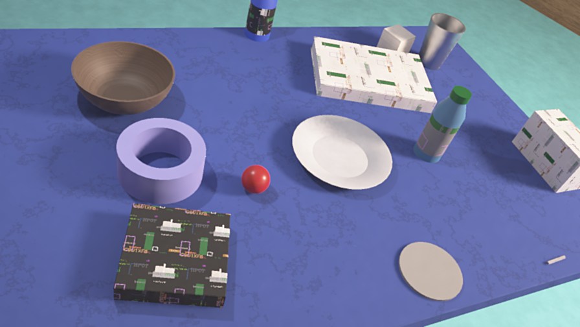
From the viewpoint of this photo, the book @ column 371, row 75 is 934 millimeters away.
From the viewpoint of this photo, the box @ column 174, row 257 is 578 millimeters away.
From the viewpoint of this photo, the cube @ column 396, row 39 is 1011 millimeters away.
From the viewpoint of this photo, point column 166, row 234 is 597 millimeters away.
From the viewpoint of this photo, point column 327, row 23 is 2650 millimeters away.
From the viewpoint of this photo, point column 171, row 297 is 555 millimeters away.
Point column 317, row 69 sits 929 millimeters from the camera.
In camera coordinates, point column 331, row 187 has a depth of 748 millimeters.
